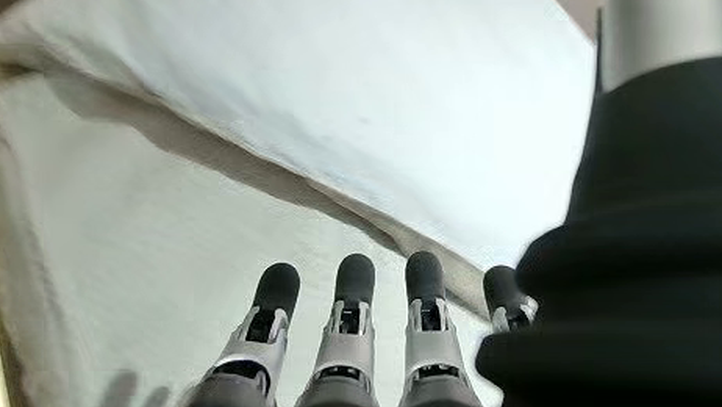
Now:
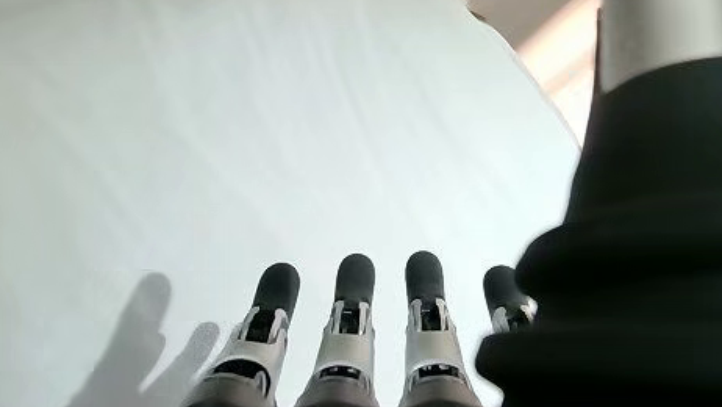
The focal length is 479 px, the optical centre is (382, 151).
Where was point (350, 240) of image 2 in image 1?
[426, 57]
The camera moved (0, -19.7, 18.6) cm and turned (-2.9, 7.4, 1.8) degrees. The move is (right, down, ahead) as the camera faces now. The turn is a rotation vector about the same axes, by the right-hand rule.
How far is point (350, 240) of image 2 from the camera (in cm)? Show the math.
Same point in image 1: (426, 57)
Lens distortion: small
Corrected for the turn = (426, 57) rotated by (2.9, -7.4, -1.8) degrees = (361, 31)
Parallax in y = 31 - 240 = -209 px
Pixels from centre = 31 - 151 = -120 px
Depth = (focal length * move down - pixels from centre * move ahead) / parallax = (479 * (-19.7) - (-120) * 18.6) / (-209) = (-9436.3 - (-2232)) / (-209) = -7204.3 / (-209) = 34.5 cm
